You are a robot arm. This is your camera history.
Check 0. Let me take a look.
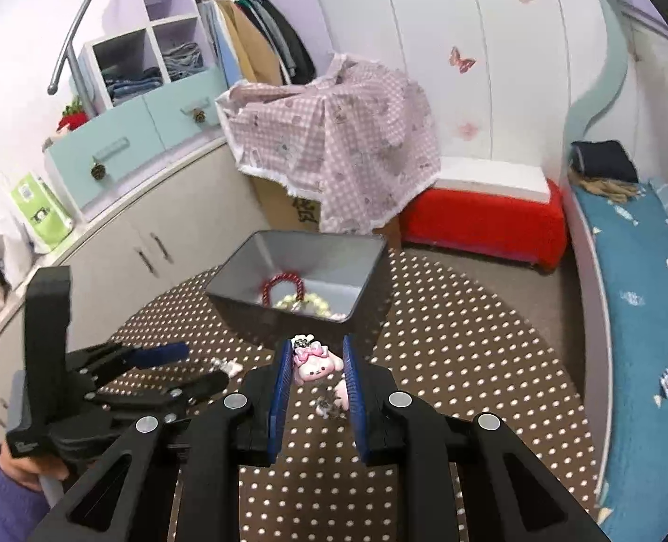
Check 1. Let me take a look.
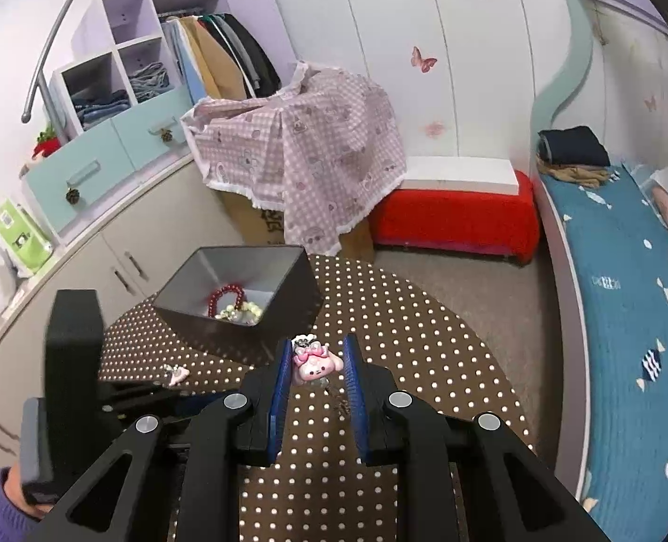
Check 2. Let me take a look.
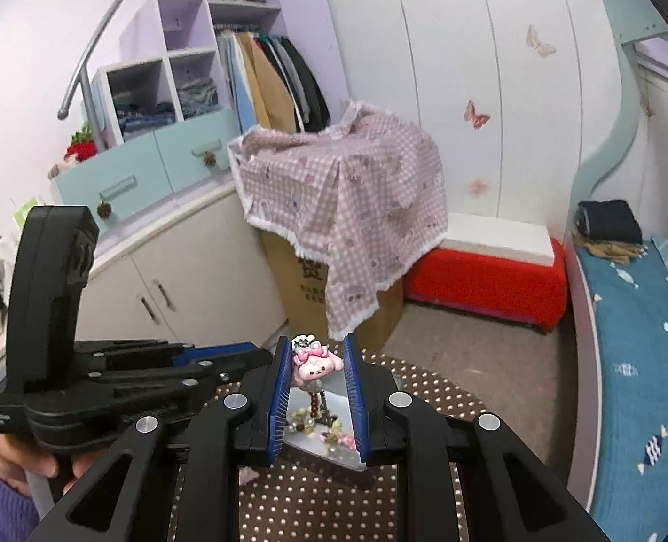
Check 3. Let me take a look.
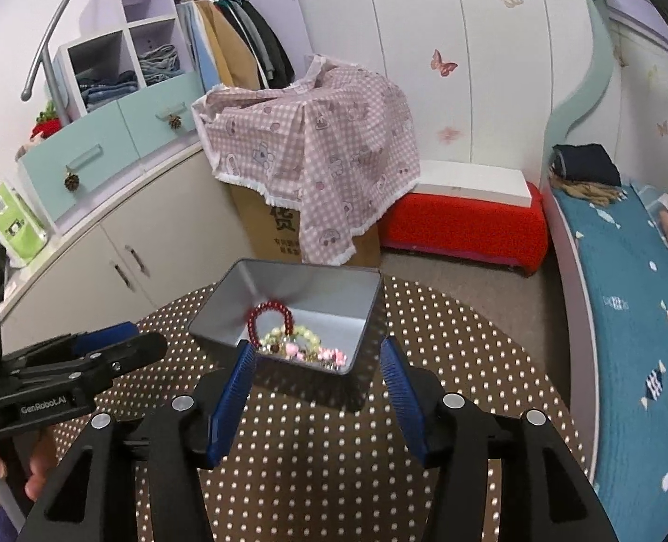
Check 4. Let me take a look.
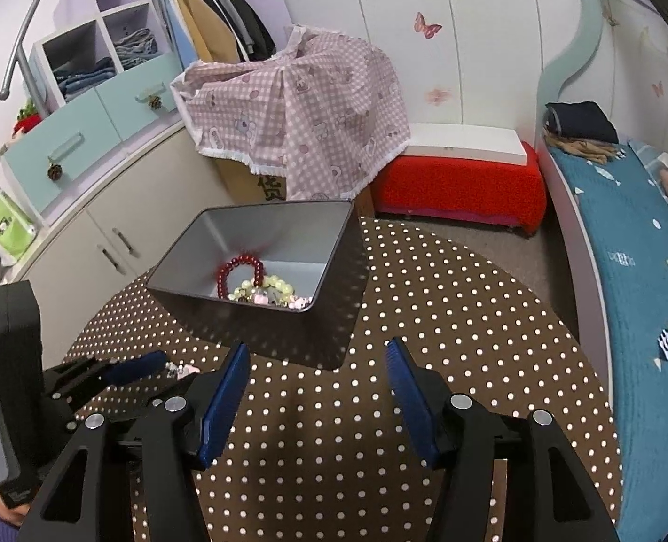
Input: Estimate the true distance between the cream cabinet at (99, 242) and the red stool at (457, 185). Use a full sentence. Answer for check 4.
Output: The cream cabinet at (99, 242) and the red stool at (457, 185) sit about 129.7 cm from each other.
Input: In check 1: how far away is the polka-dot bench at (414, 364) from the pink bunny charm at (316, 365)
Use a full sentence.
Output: The segment joining the pink bunny charm at (316, 365) and the polka-dot bench at (414, 364) has a length of 12.9 cm.
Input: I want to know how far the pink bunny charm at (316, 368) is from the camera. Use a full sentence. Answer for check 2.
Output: The estimated depth of the pink bunny charm at (316, 368) from the camera is 11.5 cm.
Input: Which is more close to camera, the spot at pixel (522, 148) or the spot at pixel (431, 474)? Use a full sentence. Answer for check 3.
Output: Weighing the spot at pixel (522, 148) against the spot at pixel (431, 474) for camera distance, the nearer is the spot at pixel (431, 474).
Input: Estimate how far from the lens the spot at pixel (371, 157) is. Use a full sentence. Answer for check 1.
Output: Looking through the camera, the spot at pixel (371, 157) is about 110.3 cm away.
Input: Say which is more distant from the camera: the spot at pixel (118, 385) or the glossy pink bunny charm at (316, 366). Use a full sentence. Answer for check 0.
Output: Between the spot at pixel (118, 385) and the glossy pink bunny charm at (316, 366), the one lying at greater depth is the spot at pixel (118, 385).
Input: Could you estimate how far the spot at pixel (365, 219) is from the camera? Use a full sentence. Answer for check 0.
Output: The distance between the lens and the spot at pixel (365, 219) is 88.9 cm.
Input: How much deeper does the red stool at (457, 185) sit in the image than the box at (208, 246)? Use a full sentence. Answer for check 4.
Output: The front-to-back separation from the box at (208, 246) back to the red stool at (457, 185) is 84.0 cm.
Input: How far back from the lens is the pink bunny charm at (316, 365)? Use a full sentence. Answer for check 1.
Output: The camera is separated from the pink bunny charm at (316, 365) by 11.7 cm.
